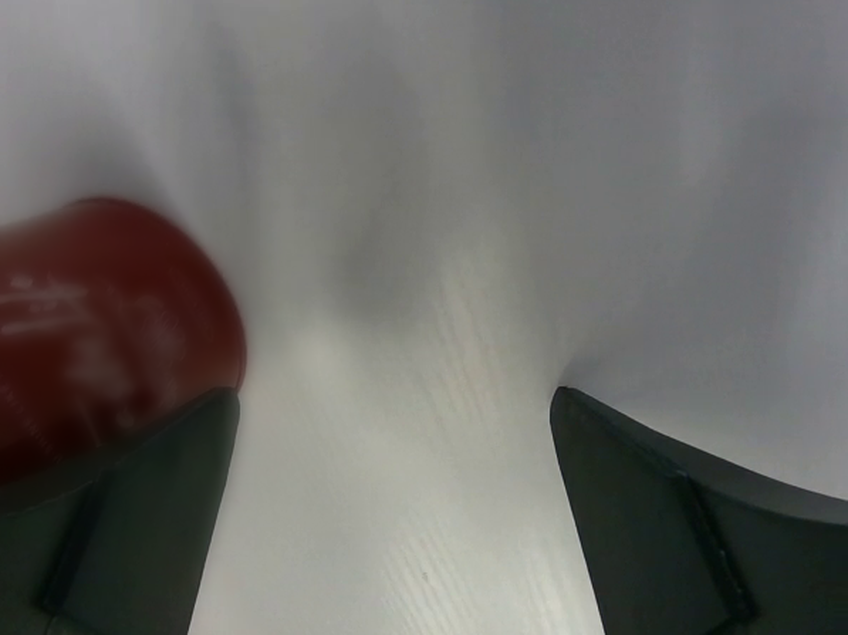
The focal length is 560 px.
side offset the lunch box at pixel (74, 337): Left 7.1 centimetres
